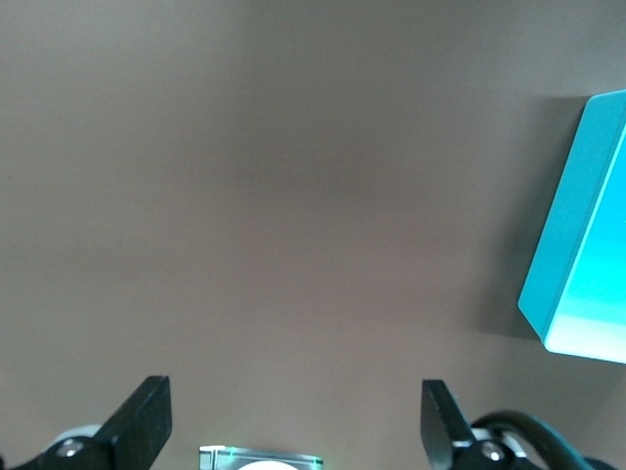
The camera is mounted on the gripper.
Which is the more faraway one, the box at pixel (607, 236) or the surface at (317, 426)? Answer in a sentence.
Comparing the box at pixel (607, 236) with the surface at (317, 426), the object at greater depth is the surface at (317, 426).
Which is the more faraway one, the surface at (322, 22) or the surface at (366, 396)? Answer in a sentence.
Comparing the surface at (322, 22) with the surface at (366, 396), the object at greater depth is the surface at (366, 396).
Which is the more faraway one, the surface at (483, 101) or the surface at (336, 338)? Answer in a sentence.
Comparing the surface at (483, 101) with the surface at (336, 338), the object at greater depth is the surface at (336, 338).
